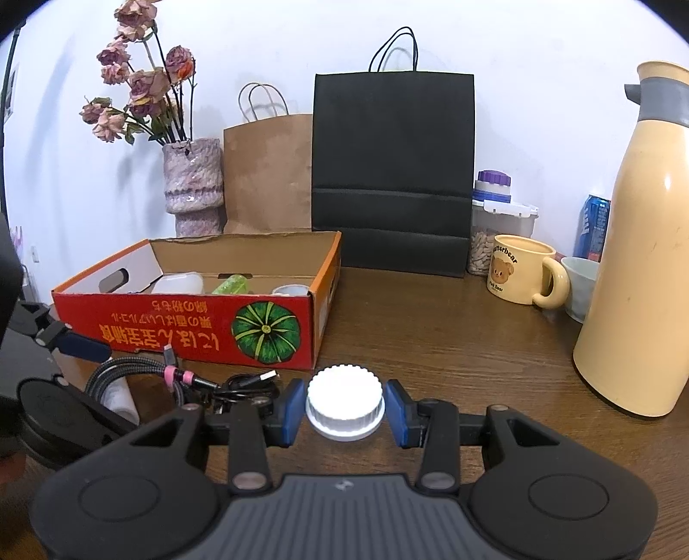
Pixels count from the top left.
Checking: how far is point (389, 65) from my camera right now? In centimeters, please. ~46.9 centimeters
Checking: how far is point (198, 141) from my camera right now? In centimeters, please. ~51.9 centimeters
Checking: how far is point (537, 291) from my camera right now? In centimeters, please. ~39.0 centimeters
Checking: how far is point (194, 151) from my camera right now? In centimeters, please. ~52.3 centimeters
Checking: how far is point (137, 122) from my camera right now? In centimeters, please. ~51.5 centimeters
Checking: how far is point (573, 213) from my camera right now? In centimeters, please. ~49.7 centimeters
